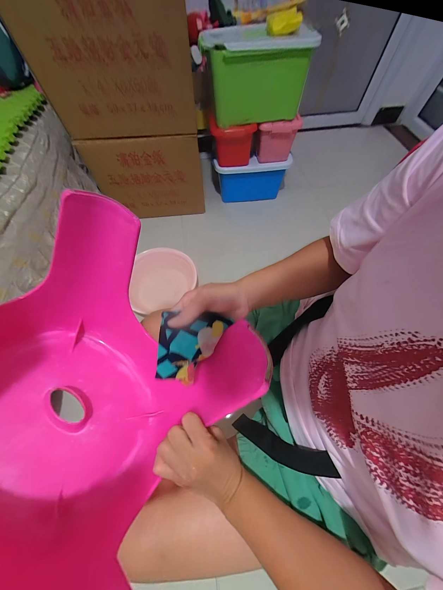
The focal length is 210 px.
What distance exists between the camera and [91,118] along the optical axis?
0.855 meters

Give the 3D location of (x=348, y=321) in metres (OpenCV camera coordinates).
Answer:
(0.151, 0.031, 0.250)

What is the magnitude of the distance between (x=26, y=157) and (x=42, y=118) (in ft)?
1.050

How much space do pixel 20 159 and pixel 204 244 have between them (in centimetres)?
99.5

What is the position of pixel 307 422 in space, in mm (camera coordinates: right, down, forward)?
(122, 181, 299)

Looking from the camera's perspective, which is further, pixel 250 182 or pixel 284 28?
pixel 250 182

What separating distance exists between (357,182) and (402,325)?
1.850 metres

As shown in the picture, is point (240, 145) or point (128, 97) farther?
point (240, 145)

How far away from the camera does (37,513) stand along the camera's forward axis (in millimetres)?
251

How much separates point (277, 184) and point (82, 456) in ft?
4.397

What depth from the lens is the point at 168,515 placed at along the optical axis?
276 mm

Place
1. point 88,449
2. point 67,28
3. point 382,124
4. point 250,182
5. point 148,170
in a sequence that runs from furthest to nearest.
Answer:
point 382,124
point 250,182
point 148,170
point 67,28
point 88,449

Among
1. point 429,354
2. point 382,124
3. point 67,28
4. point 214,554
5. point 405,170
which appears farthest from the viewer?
point 382,124

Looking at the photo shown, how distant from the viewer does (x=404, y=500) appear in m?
0.170

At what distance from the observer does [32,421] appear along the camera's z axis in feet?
0.999

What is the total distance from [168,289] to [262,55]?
94.1 centimetres

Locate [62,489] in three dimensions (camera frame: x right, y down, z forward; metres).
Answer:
(-0.208, 0.255, 0.276)

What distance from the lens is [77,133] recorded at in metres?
0.923

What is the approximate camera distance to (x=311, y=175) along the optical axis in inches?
60.24

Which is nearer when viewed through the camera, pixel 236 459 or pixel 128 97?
pixel 236 459

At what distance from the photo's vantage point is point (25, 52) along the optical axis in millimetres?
691

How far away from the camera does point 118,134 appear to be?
0.952m

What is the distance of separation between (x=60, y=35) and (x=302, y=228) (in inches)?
64.88
